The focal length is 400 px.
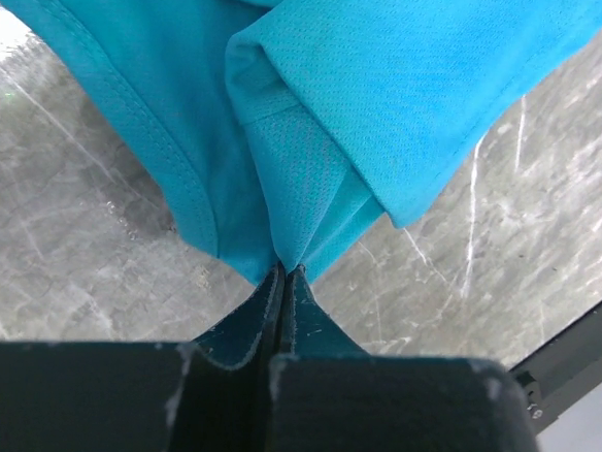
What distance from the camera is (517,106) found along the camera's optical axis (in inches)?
8.12

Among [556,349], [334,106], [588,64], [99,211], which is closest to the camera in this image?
[334,106]

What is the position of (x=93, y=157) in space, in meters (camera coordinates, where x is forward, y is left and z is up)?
(0.145, 0.075, 0.025)

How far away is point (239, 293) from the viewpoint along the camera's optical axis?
19.5 cm

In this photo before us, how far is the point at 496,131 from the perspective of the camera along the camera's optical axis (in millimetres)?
208

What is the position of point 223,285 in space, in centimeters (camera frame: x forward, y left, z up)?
(18.9, 3.6, -2.8)

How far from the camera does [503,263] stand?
0.859 ft

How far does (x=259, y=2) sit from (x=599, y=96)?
204 mm

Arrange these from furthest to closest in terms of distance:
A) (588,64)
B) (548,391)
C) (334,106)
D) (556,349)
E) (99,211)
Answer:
(548,391), (556,349), (588,64), (99,211), (334,106)

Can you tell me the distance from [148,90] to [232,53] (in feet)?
0.101

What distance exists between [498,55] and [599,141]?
145 millimetres

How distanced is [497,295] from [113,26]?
0.884 feet

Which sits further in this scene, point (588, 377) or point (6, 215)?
point (588, 377)

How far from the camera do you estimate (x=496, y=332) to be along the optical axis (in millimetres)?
297

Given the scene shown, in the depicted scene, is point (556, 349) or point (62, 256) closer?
point (62, 256)

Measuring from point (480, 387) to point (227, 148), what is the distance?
0.442ft

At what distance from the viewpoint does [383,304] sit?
9.32 inches

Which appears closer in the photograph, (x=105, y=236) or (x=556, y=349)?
(x=105, y=236)

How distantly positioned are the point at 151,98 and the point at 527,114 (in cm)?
18.7

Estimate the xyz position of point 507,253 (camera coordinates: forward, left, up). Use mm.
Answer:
(258, -134, -18)

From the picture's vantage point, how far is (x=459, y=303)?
264 millimetres

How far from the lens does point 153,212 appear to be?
0.162 m

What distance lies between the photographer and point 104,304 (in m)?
0.172
